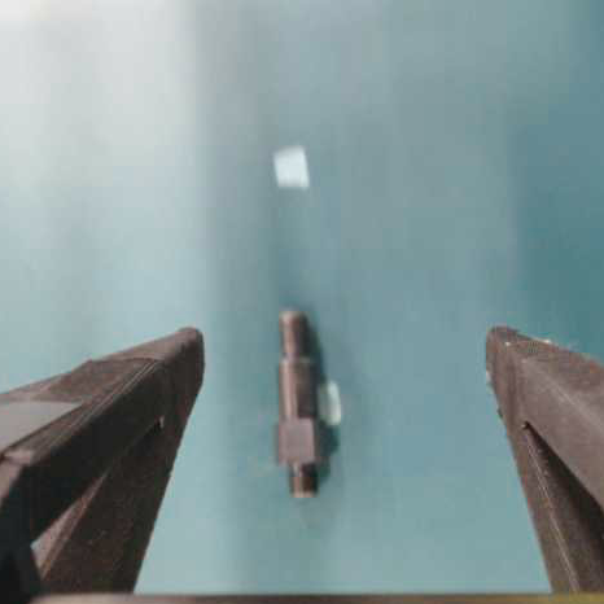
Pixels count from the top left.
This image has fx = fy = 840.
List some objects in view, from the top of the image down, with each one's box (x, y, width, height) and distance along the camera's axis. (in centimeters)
1. small white square: [273, 145, 37, 44]; 31.9 cm
2. brown metal shaft: [277, 310, 43, 188]; 28.9 cm

